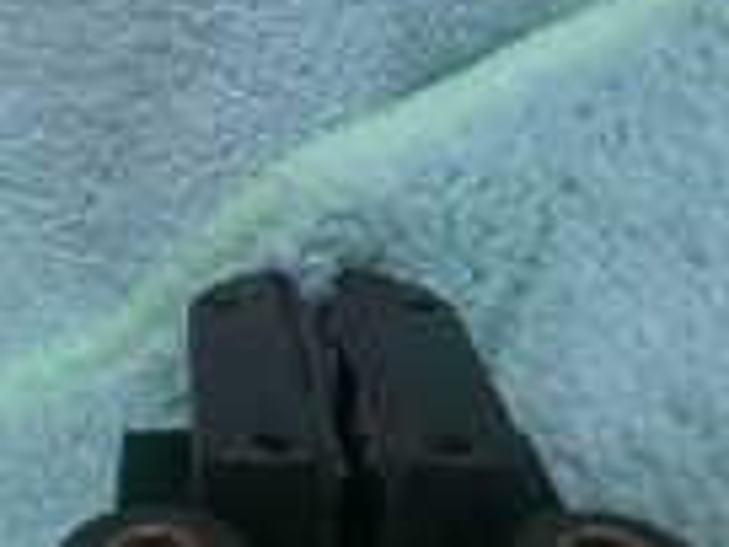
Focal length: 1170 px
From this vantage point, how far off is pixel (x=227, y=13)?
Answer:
12.3 cm
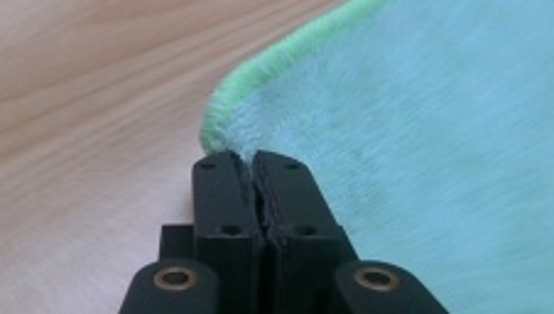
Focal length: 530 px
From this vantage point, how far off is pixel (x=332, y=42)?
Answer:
15.4 cm
